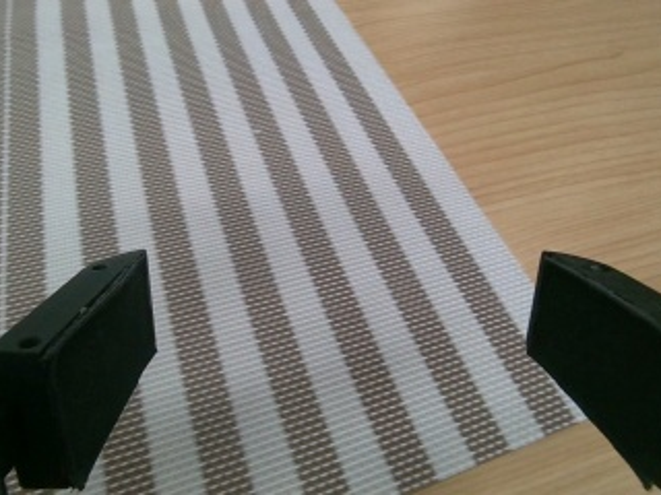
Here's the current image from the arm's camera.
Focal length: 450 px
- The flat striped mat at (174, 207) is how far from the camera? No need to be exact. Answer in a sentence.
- It's about 0.15 m away.
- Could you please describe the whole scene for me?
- A woven mat with brown and whitish stripes lies flat on a light surface with a wood-grain look. Two dark gripper jaws reach in from the left and right edges, and no other objects are resting on the mat in view.
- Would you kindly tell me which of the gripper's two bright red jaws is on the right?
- Neither is red; both jaws are black.
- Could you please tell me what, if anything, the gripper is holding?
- The gripper isn't holding anything; its jaws are open with nothing gripped between them.
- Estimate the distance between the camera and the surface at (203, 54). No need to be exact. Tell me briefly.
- Depth: 0.20 m.
